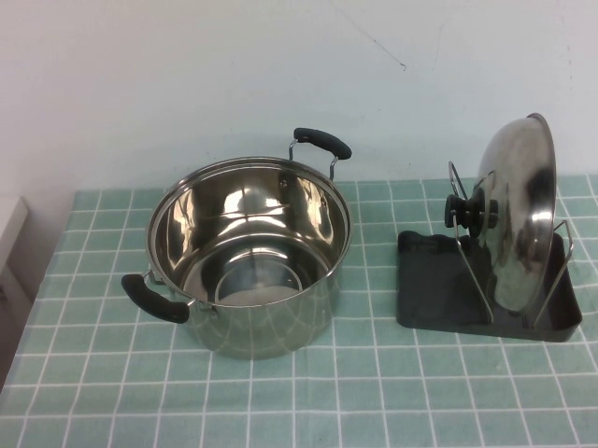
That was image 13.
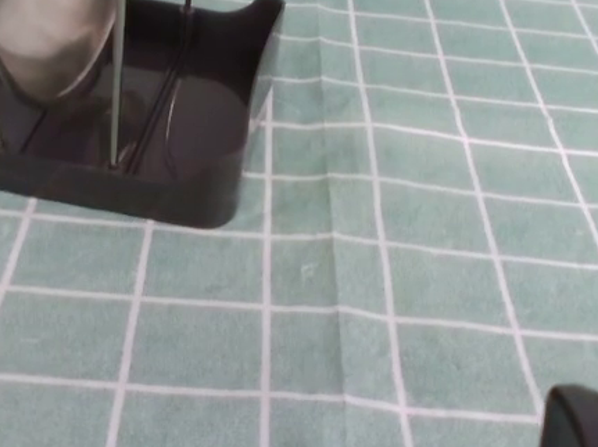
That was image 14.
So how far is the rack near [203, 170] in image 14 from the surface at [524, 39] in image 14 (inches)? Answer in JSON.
{"answer_in": 9.8}

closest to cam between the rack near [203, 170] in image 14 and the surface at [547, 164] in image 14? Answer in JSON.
{"answer": "rack near [203, 170] in image 14"}

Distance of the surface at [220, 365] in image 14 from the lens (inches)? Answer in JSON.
{"answer_in": 11.2}

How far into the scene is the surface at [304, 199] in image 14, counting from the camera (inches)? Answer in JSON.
{"answer_in": 14.0}

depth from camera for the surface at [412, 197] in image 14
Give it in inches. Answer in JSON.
{"answer_in": 14.4}

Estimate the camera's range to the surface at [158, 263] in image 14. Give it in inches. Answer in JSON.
{"answer_in": 12.5}

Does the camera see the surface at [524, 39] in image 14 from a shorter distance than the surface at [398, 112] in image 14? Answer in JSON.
{"answer": false}

